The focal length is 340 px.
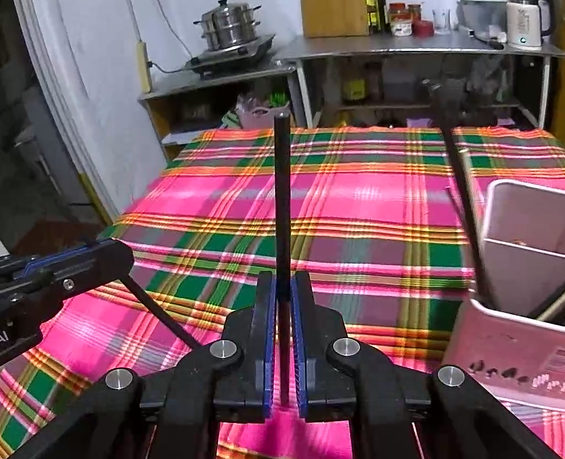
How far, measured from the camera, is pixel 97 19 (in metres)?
1.018

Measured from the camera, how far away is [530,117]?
3.663 feet

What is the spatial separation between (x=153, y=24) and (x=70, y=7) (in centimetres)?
49.3

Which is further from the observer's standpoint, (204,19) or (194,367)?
(204,19)

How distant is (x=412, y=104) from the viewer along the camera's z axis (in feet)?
4.572

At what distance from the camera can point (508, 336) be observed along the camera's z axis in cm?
16.9

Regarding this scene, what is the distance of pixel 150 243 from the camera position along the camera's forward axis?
18.06 inches

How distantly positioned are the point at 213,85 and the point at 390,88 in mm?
802

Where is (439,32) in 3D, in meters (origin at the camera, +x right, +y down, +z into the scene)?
(0.705, -0.853, 1.187)

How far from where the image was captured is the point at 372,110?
151.8 centimetres

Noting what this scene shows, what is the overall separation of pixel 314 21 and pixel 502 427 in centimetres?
165.5

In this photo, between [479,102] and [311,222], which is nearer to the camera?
[311,222]

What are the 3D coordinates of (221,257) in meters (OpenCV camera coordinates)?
(-0.074, 0.035, 0.408)

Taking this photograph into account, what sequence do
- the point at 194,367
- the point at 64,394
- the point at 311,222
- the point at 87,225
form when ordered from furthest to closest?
the point at 87,225 → the point at 311,222 → the point at 64,394 → the point at 194,367

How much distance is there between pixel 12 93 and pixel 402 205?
3134 millimetres

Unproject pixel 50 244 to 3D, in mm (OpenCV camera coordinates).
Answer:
(-1473, 130, 1783)

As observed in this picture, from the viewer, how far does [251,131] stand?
26.87 inches

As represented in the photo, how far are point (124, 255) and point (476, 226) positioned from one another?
178mm

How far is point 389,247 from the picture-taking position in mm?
361

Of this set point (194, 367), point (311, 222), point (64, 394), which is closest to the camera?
point (194, 367)

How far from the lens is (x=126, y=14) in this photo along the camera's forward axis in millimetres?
1142

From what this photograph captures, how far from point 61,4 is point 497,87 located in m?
1.859
